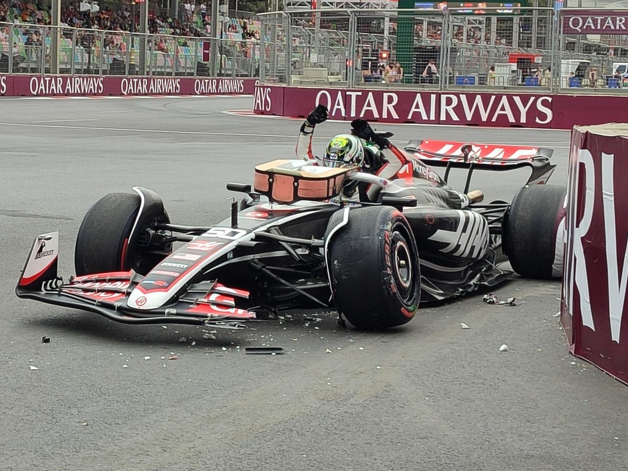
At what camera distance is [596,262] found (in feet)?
16.9

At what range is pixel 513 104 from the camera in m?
24.1

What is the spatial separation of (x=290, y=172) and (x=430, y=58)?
18640mm

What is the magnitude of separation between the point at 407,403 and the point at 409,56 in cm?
2069

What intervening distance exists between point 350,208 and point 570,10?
19131 mm

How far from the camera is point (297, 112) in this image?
25983mm

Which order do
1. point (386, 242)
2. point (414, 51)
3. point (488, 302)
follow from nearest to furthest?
point (386, 242) < point (488, 302) < point (414, 51)

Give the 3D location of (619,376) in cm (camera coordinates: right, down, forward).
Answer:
(138, 64, 490)

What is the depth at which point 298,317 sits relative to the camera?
600cm

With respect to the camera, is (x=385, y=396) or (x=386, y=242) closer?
(x=385, y=396)

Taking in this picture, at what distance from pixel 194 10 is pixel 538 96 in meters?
33.4

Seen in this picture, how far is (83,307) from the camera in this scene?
207 inches

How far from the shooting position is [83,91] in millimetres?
36222

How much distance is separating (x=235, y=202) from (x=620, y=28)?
771 inches

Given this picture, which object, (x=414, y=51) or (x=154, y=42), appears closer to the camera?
(x=414, y=51)

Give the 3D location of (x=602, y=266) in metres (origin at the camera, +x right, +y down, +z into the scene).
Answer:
(1.35, 0.15, 5.07)

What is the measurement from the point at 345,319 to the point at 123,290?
3.97 ft

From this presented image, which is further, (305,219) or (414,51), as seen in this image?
(414,51)

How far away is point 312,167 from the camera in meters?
6.50

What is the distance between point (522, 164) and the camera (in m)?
8.45

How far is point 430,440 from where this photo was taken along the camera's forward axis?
398cm

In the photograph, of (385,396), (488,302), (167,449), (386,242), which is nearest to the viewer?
(167,449)

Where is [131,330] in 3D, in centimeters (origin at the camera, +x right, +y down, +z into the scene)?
(-95, 49, 556)
